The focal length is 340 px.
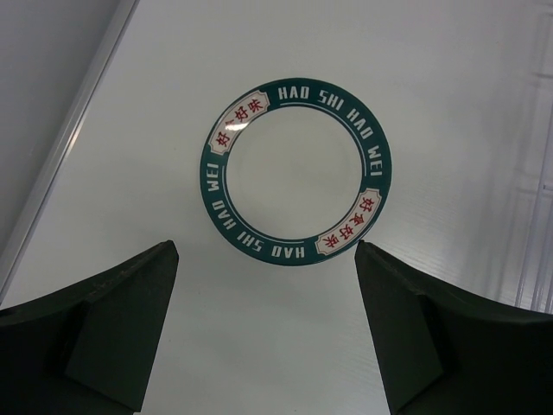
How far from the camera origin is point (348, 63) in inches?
13.38

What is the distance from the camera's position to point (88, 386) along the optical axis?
0.08 meters

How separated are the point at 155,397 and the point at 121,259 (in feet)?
0.45

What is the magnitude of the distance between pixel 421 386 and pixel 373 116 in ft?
0.91

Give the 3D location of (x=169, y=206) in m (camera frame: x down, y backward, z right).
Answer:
(-0.002, -0.346, -0.112)

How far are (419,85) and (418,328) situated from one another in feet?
0.99

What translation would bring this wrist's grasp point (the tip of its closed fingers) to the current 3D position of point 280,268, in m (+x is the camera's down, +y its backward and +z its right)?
(0.039, -0.170, 0.007)

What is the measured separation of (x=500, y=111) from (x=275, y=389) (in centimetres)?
32.9

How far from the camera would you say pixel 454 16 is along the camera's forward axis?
0.33 meters

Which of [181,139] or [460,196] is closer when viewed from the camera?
[460,196]

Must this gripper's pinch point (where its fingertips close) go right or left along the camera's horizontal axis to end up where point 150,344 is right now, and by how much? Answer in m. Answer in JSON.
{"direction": "left", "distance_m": 0.040}

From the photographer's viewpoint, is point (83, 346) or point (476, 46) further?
point (476, 46)

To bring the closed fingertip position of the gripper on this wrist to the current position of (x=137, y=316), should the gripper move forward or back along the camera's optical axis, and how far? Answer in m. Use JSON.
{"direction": "back", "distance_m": 0.039}

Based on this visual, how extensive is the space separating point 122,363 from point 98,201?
30.4 centimetres

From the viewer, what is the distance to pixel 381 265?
114mm

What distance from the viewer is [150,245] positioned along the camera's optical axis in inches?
13.51

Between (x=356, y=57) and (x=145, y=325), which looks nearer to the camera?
(x=145, y=325)

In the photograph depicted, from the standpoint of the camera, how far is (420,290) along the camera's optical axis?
3.47 inches

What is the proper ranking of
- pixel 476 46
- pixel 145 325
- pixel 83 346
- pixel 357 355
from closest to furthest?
pixel 83 346, pixel 145 325, pixel 357 355, pixel 476 46

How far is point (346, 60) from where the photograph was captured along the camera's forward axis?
13.41 inches

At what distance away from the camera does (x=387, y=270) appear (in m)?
0.11

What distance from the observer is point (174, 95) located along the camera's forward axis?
364 mm

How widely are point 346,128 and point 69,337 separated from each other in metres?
0.29

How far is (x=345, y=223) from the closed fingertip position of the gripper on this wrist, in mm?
178

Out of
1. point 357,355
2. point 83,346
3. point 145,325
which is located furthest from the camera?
point 357,355

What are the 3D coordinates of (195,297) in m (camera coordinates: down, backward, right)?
(0.087, -0.328, -0.081)

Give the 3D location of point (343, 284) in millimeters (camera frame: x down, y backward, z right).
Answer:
(70, -309, 58)
